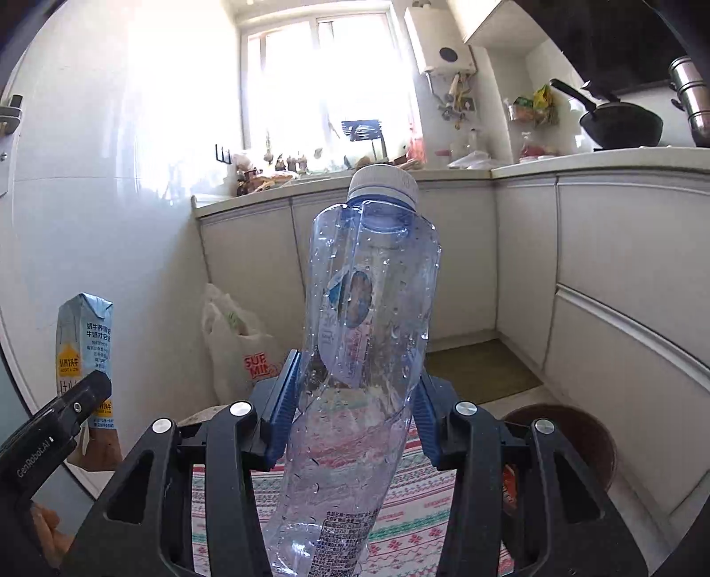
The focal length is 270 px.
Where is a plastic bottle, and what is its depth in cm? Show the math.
Pixel: (364, 337)
Edges: (302, 366), (418, 384)
Size in pixels = sqrt((418 - 302)^2 + (384 - 366)^2) = 117 px
Actual size ≈ 4.4 cm
Distance = focal length * actual size / size in pixels = 270 * 4.4 / 117 = 10.2 cm
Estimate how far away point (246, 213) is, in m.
0.95
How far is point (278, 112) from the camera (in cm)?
141.5
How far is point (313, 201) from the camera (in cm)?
94.7
